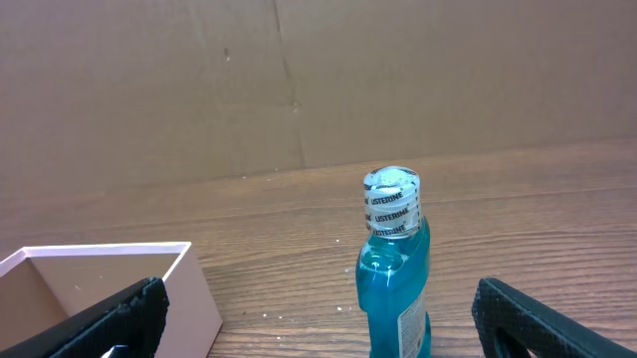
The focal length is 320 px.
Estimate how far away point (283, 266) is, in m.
0.39
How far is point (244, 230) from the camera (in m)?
0.48
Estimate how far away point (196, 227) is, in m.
0.51
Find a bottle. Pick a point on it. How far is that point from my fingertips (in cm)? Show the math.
Where the fingertips would meet: pixel (314, 296), depth ≈ 9.5 cm
Bottle: pixel (392, 265), depth ≈ 17.5 cm
Ahead = object depth − fingertip depth = 17.5 − 9.5 = 8.0 cm
Right of the fingertips ≈ 4.2 cm
Down from the fingertips ≈ 1.2 cm
Straight-line distance = √(ahead² + right² + down²) = √(8.0² + 4.2² + 1.2²) = 9.1 cm
